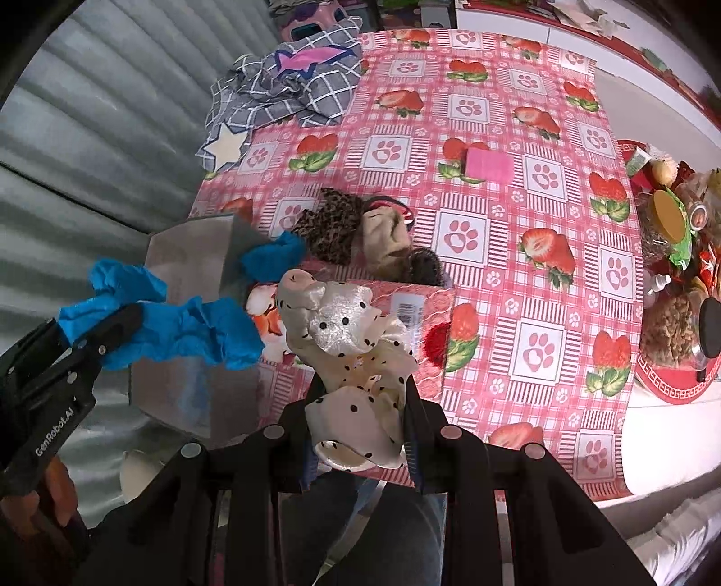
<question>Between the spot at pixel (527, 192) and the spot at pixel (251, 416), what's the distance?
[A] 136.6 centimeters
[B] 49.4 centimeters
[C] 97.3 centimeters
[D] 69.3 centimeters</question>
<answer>[B] 49.4 centimeters</answer>
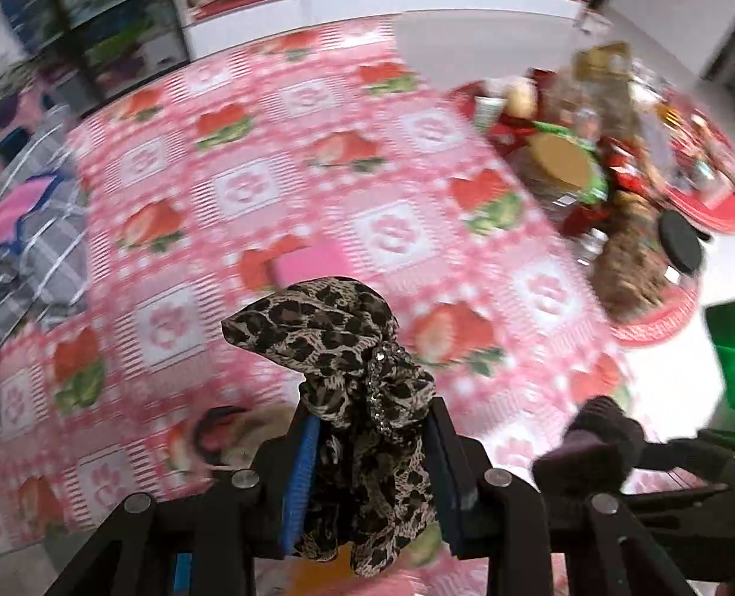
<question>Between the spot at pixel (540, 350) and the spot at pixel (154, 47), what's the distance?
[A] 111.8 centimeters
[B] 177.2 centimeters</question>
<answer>[B] 177.2 centimeters</answer>
